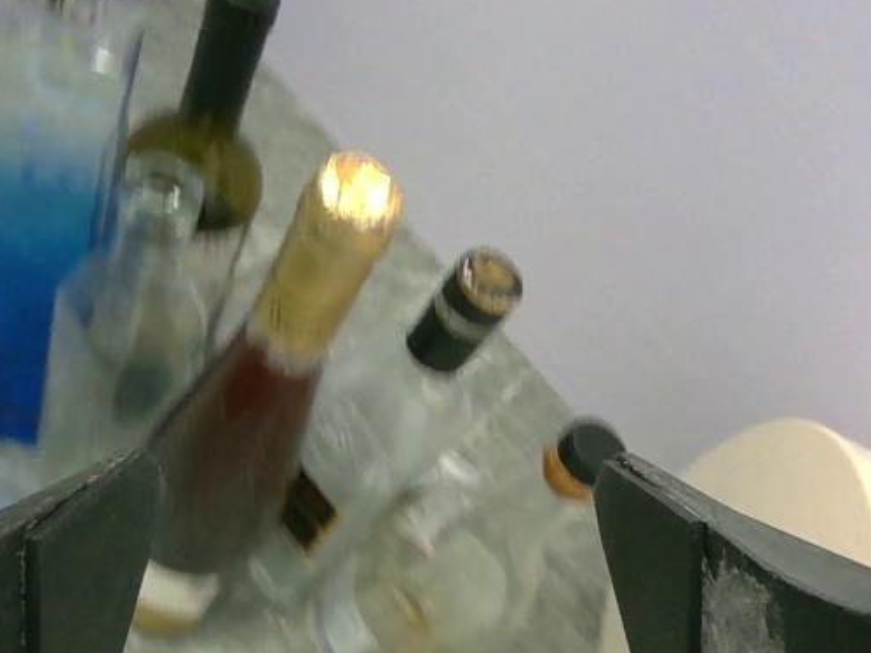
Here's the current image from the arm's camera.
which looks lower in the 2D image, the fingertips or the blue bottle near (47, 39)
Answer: The fingertips.
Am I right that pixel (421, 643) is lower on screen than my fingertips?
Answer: Yes.
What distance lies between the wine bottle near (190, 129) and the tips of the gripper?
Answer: Approximately 26.5 centimetres.
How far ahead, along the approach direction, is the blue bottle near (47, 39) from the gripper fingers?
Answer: Approximately 17.7 centimetres.
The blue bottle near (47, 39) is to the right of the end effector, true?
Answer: No.
